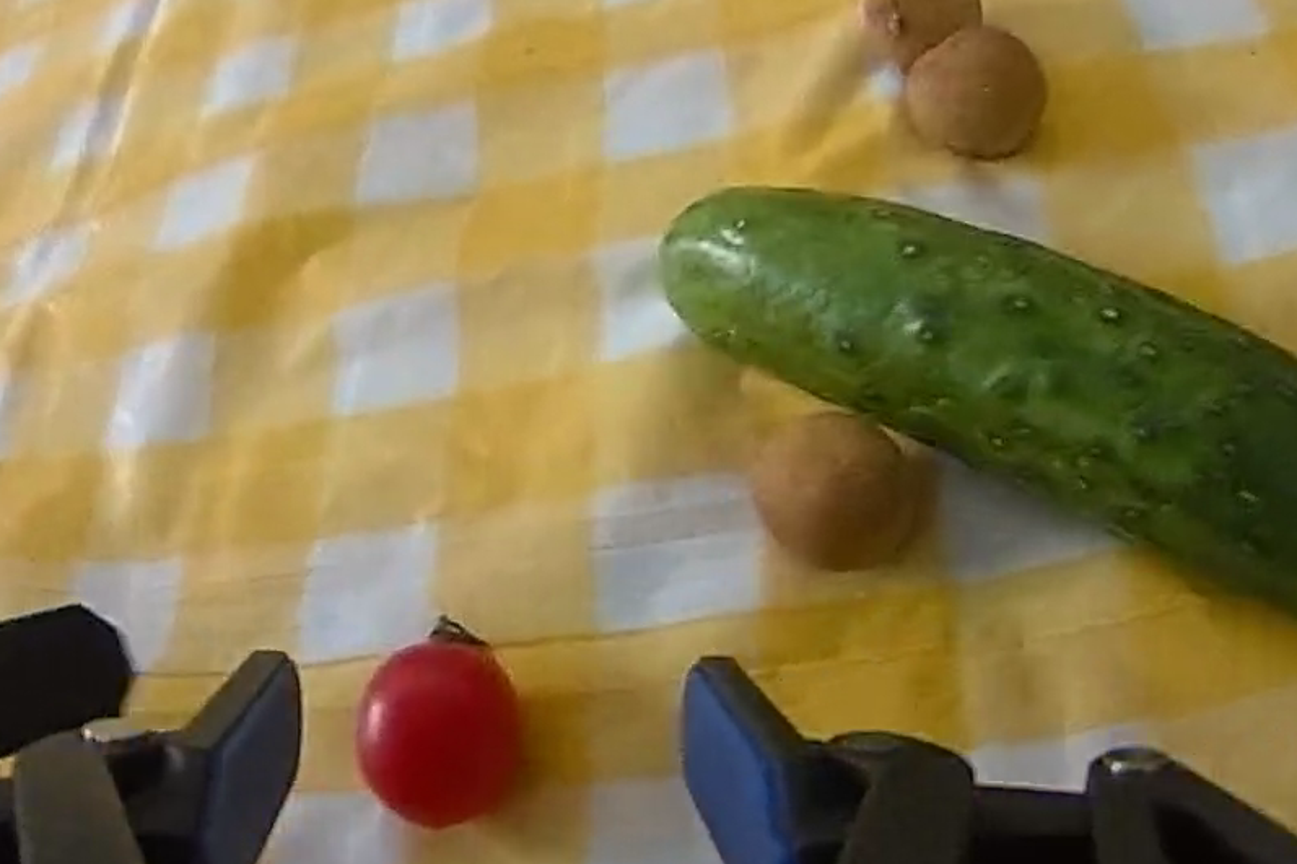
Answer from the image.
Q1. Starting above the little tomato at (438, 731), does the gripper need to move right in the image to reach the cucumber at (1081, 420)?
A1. Yes.

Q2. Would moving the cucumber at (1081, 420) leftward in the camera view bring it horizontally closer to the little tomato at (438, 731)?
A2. Yes.

